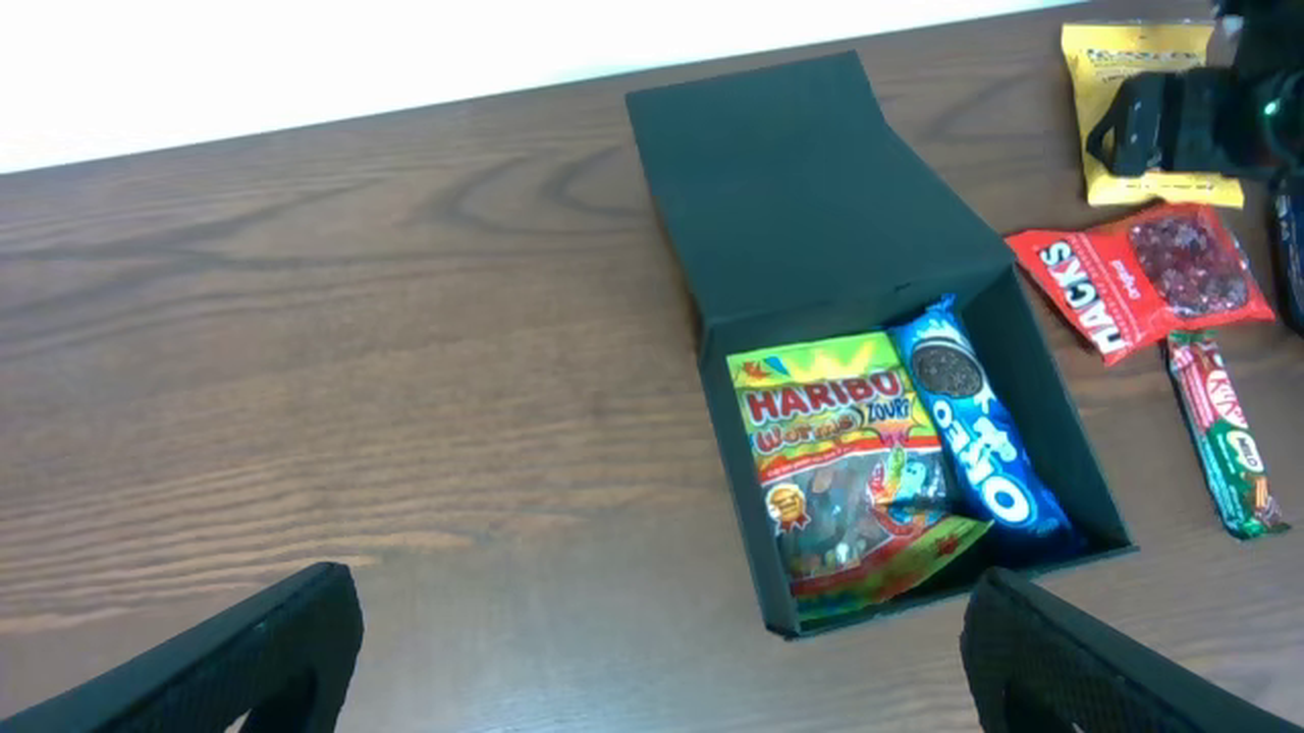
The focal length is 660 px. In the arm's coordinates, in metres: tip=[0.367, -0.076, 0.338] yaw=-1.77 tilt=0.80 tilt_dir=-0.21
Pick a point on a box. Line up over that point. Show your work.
Box: pixel (826, 237)
Spot straight below the gripper: (645, 601)
Gap right in the image ~ 0.116 m
Gap up in the image ~ 0.228 m
Image right, in the arm's axes = (cos(yaw), sin(yaw)) = (cos(-1.77), sin(-1.77)) = (-0.198, -0.980)
Image up, in the arm's axes = (-sin(yaw), cos(yaw)) = (0.980, -0.198)
Move = gap right * image right + gap up * image up = 0.116 * (-0.198, -0.980) + 0.228 * (0.980, -0.198) = (0.200, -0.159) m
New position = tip + move = (0.367, -0.076) + (0.200, -0.159) = (0.567, -0.235) m
Length of the move = sqrt(0.200**2 + (-0.159)**2) = 0.256 m
Lined up before the move (within 0.02 m)? 0.256 >= 0.02, so no
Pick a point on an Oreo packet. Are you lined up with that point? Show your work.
Oreo packet: pixel (1007, 497)
Spot straight below the gripper: (645, 601)
Gap right in the image ~ 0.221 m
Gap up in the image ~ 0.061 m
Image right, in the arm's axes = (cos(yaw), sin(yaw)) = (cos(-1.77), sin(-1.77)) = (-0.198, -0.980)
Image up, in the arm's axes = (-sin(yaw), cos(yaw)) = (0.980, -0.198)
Move = gap right * image right + gap up * image up = 0.221 * (-0.198, -0.980) + 0.061 * (0.980, -0.198) = (0.016, -0.229) m
New position = tip + move = (0.367, -0.076) + (0.016, -0.229) = (0.383, -0.305) m
Length of the move = sqrt(0.016**2 + (-0.229)**2) = 0.230 m
Lined up (within 0.02 m)? 0.230 >= 0.02, so no
